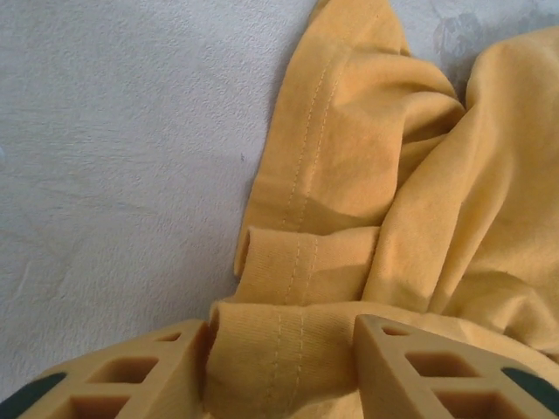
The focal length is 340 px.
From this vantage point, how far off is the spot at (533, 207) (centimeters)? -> 16.0 centimeters
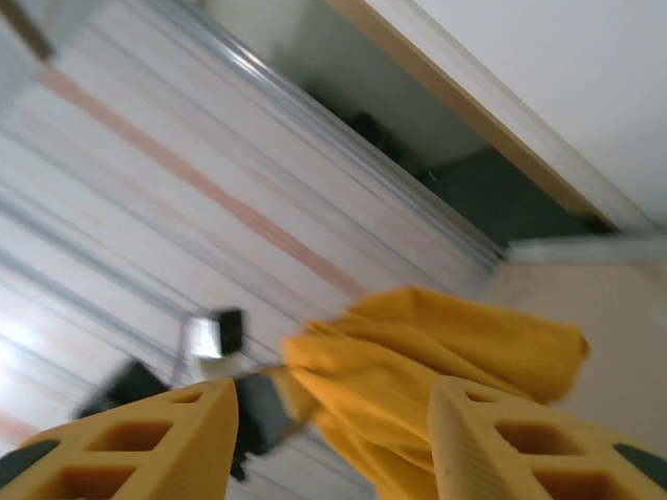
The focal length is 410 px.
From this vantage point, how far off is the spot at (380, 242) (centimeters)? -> 88.2 centimeters
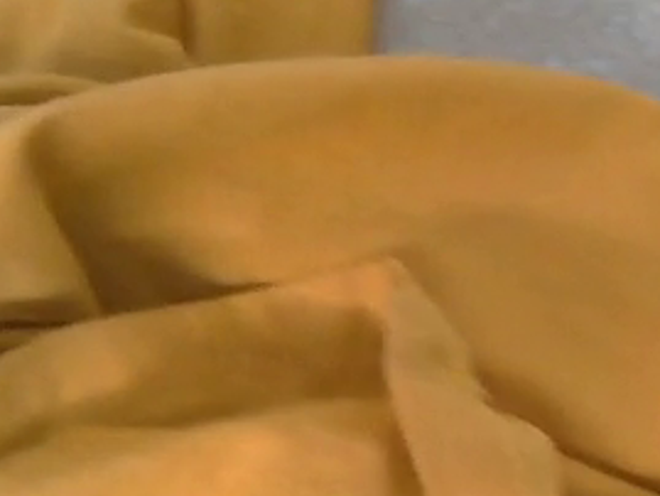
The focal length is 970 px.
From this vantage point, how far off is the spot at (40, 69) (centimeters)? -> 25.5 centimeters
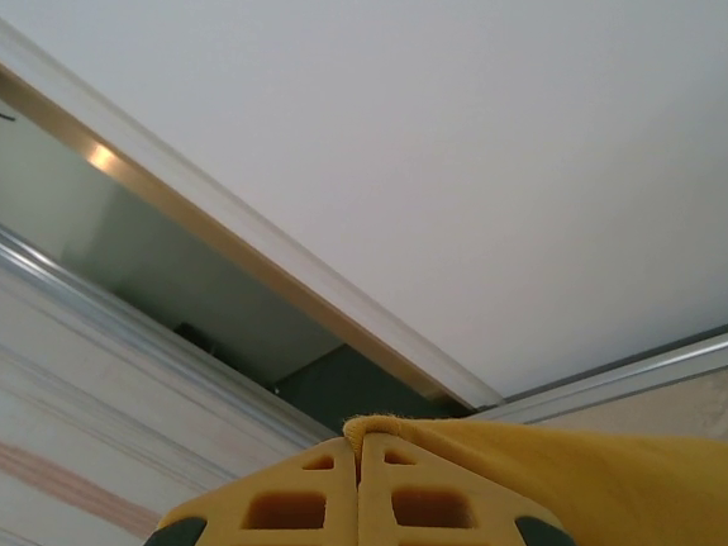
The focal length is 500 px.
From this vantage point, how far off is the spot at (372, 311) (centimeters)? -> 76.7 centimeters
